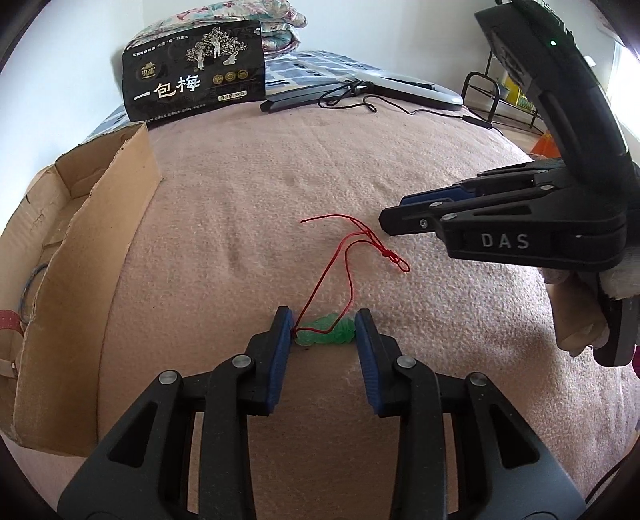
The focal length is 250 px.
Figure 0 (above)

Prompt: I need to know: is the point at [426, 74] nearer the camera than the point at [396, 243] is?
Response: nope

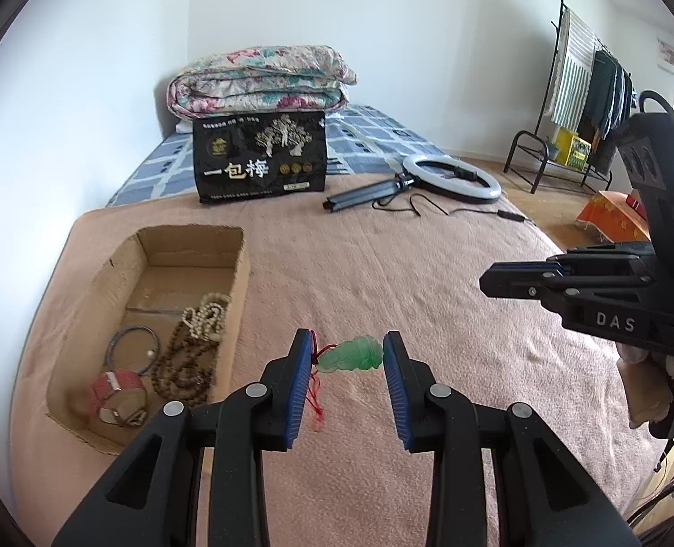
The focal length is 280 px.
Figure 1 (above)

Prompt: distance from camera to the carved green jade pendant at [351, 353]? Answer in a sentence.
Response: It's about 125 millimetres away.

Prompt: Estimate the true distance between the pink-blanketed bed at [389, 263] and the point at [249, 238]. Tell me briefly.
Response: About 203 millimetres, straight-line.

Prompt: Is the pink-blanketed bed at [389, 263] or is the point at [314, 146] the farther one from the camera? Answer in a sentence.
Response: That would be the point at [314, 146].

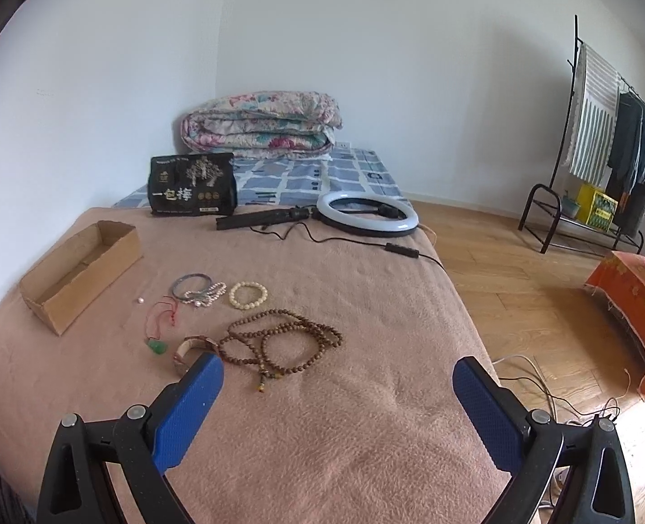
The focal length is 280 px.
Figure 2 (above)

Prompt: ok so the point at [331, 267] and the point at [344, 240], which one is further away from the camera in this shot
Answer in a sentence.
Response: The more distant is the point at [344, 240].

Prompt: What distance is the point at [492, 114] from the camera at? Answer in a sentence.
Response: The point at [492, 114] sits about 1396 millimetres away.

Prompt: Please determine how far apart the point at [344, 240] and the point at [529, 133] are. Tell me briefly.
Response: Looks like 1861 millimetres.

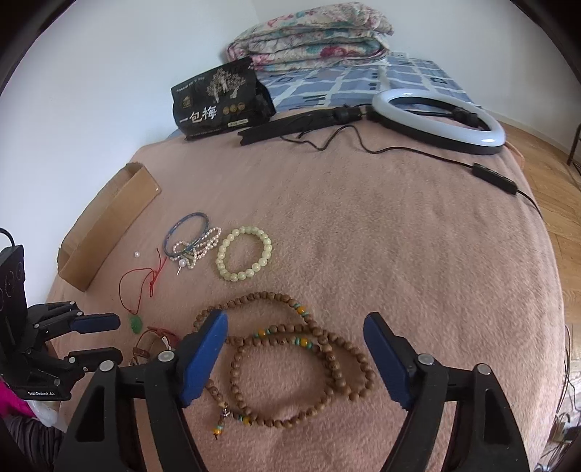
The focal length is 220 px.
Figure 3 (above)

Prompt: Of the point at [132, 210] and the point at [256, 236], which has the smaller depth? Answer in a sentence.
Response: The point at [256, 236] is closer to the camera.

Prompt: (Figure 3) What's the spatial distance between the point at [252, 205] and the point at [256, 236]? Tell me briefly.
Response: Approximately 51 millimetres.

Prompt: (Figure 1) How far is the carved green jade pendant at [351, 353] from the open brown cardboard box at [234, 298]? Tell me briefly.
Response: Roughly 153 millimetres in a straight line.

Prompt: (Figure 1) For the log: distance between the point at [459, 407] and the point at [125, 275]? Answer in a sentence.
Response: I get 367 millimetres.

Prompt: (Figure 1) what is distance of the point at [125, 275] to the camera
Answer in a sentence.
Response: The camera is 274 millimetres from the point at [125, 275].

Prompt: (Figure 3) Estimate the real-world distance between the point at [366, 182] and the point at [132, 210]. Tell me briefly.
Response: 380 millimetres

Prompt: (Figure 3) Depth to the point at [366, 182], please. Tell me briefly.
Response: About 228 millimetres from the camera.

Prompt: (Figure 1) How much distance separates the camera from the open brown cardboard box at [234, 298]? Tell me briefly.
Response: Approximately 239 millimetres.

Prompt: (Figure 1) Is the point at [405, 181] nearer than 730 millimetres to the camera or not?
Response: yep

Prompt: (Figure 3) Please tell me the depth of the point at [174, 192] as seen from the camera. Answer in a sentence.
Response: The depth is 336 millimetres.

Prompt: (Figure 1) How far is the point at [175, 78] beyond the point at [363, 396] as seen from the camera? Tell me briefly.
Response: Just about 446 millimetres.

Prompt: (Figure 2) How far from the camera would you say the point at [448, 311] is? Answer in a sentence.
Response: It's roughly 403 millimetres from the lens.

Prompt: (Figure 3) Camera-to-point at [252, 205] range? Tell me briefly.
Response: Roughly 254 millimetres.

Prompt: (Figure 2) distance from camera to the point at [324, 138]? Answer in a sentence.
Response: The depth is 1161 millimetres.

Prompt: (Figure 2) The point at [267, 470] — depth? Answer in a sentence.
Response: I'd say 201 millimetres.

